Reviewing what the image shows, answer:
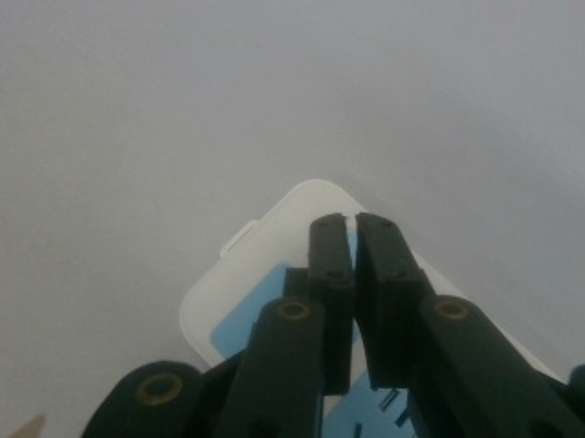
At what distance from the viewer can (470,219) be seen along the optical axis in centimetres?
16.4

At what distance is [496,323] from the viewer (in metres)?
0.15

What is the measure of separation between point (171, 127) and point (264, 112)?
0.04 m

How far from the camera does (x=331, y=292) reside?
0.07m

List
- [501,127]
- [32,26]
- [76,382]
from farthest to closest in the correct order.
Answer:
[32,26], [501,127], [76,382]

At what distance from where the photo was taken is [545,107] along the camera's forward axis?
17.6 centimetres

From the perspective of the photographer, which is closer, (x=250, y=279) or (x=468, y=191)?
(x=250, y=279)

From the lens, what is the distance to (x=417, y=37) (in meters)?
0.19

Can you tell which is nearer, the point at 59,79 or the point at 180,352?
the point at 180,352

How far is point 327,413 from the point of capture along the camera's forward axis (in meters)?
0.12

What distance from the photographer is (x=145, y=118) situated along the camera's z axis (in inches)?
7.10

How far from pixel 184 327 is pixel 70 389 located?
0.06 m

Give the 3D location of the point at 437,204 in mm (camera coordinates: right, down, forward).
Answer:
(62, -6, 166)

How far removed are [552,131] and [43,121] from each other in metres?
0.23

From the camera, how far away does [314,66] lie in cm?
18.5

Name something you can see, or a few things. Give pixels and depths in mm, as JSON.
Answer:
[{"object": "power strip", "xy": [224, 305], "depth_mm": 128}]

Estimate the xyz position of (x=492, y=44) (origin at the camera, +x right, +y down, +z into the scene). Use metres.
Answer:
(0.096, -0.084, 0.186)

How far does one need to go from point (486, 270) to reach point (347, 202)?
0.07 metres
